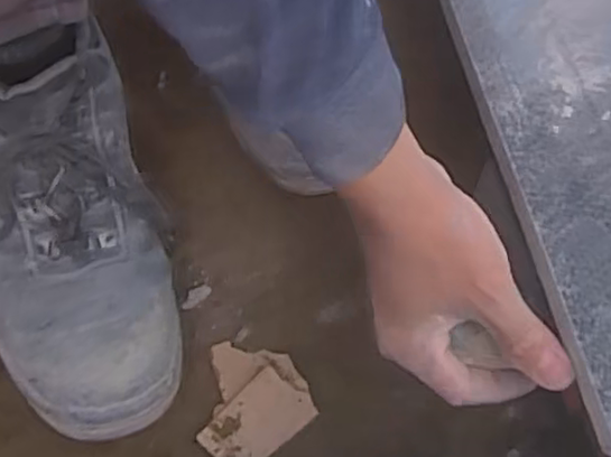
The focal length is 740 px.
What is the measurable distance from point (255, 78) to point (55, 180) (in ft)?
0.600

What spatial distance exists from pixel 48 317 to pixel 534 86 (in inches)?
11.99

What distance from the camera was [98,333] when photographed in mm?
418

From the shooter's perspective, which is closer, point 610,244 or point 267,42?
point 267,42

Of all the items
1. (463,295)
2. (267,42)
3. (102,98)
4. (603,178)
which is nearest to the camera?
(267,42)

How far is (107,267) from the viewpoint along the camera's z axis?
17.31 inches

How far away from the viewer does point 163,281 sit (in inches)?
18.08

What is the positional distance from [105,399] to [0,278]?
104 mm

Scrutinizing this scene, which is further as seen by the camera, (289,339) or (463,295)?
(289,339)

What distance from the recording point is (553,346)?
349mm

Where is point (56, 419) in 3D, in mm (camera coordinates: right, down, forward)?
(-142, 109, 423)

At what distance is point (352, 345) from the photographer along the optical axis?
1.591ft

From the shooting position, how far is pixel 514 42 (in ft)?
1.444

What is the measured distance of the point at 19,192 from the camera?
0.427 meters

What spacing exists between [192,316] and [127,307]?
2.92 inches

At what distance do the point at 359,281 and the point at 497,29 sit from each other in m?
0.182

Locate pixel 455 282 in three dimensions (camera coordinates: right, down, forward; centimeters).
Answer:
(6.7, 2.4, 33.3)

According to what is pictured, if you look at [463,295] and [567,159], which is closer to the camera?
[463,295]

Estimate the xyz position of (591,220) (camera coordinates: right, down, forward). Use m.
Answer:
(0.144, -0.004, 0.374)

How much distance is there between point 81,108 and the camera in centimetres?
41.7

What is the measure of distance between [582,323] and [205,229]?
0.893 feet

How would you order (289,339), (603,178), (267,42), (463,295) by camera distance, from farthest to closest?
(289,339)
(603,178)
(463,295)
(267,42)

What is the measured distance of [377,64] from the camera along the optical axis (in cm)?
30.1
